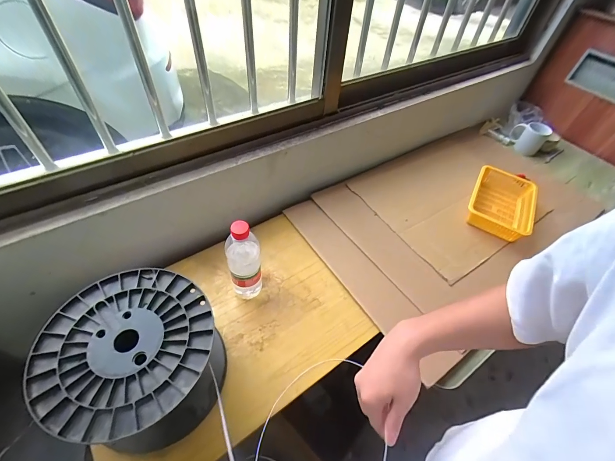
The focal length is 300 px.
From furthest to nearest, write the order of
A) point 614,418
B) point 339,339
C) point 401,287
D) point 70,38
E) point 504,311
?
point 70,38 > point 401,287 > point 339,339 > point 504,311 > point 614,418

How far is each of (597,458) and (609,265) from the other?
0.408ft

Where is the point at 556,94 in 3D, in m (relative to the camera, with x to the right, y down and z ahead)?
(1.013, -0.553, 1.234)

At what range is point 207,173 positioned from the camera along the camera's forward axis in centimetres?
66.7

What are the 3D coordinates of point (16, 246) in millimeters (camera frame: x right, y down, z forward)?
(-506, 29, 528)

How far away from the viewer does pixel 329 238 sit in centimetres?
78.8

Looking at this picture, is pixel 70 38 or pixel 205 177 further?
pixel 70 38

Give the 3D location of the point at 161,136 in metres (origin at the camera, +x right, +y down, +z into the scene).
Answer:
(-0.337, -0.216, 0.701)

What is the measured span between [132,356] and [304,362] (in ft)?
1.01

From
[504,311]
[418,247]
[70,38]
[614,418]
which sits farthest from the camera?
[70,38]

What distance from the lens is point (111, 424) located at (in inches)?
15.16

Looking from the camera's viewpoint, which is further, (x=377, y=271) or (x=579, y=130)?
(x=579, y=130)

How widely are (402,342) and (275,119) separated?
0.56 metres

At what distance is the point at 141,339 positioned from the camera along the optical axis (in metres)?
0.45

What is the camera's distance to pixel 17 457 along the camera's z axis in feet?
1.93

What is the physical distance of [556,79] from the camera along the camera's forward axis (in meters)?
1.21

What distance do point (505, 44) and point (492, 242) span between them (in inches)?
30.36

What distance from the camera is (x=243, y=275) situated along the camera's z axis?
59.9 cm

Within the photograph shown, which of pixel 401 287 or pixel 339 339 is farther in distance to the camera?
pixel 401 287

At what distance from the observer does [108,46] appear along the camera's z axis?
1188 millimetres

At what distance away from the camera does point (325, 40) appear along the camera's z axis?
766 mm

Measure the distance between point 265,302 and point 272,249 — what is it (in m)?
0.14

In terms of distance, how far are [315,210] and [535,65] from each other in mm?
1136
